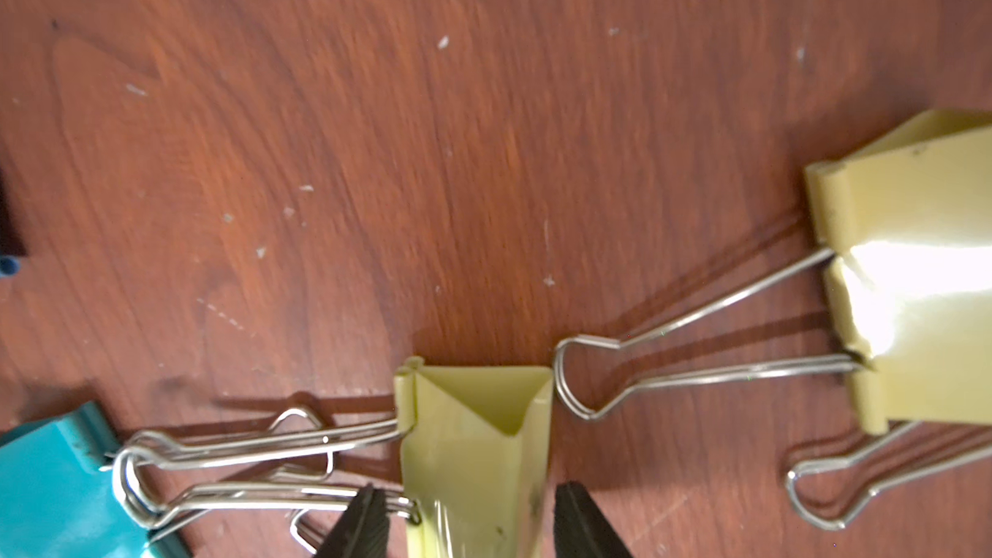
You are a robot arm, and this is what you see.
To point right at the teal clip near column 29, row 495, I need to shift 10 centimeters to the left and 0 centimeters up.
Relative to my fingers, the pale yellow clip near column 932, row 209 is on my right.
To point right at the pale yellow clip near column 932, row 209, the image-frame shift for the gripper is up.
